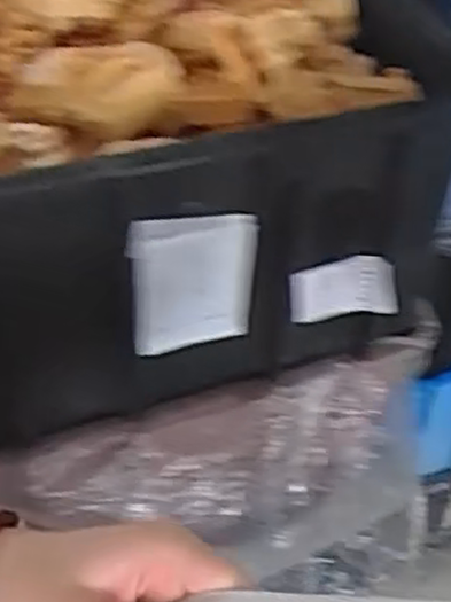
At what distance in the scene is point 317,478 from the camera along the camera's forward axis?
0.67 meters

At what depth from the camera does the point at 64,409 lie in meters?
0.62

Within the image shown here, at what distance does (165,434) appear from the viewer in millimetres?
634

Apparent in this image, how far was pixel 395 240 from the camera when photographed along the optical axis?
596 millimetres

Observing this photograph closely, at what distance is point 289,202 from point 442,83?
12.1 cm

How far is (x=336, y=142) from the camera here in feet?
1.67

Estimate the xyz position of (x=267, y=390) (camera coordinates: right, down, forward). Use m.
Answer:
(0.032, 0.066, 0.655)

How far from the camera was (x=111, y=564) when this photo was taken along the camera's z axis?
1.111 ft

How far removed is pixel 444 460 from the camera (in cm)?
109.2

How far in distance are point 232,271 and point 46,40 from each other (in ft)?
0.66

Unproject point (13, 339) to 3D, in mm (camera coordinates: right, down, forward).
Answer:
(-129, 25, 554)

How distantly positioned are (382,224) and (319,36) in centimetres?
14.9

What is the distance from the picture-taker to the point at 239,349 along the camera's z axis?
636 millimetres

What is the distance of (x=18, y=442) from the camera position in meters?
0.64

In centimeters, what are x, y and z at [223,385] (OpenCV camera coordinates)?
(-0.1, 6.2, 65.2)

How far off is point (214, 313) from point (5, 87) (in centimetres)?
19.8
